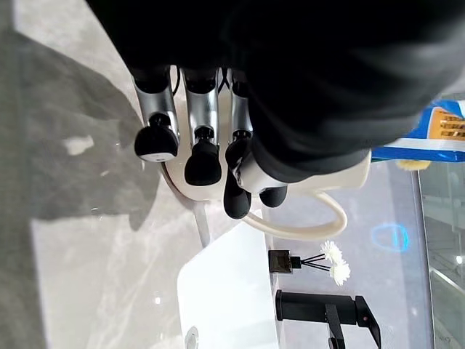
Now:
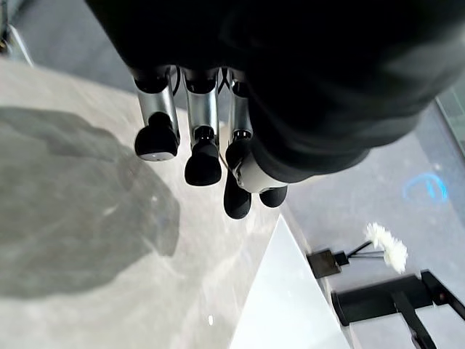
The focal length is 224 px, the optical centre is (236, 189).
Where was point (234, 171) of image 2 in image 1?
on the gripper
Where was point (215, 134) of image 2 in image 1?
on the gripper
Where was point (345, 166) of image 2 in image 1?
on the gripper
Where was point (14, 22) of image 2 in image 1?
out of view
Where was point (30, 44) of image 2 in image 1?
out of view
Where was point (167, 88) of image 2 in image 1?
on the gripper
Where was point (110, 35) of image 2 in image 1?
on the gripper
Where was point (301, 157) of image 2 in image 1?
on the gripper
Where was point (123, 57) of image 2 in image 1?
on the gripper
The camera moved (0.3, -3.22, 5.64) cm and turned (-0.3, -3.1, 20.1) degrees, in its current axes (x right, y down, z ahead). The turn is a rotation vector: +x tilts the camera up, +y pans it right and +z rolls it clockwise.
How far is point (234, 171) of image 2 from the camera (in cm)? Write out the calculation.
Match in image 1: it moves with the camera, so can't triangulate
Depth by eye ≈ 11.5 cm
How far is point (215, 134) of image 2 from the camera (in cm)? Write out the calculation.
Match in image 1: it moves with the camera, so can't triangulate
Depth by eye ≈ 15.2 cm
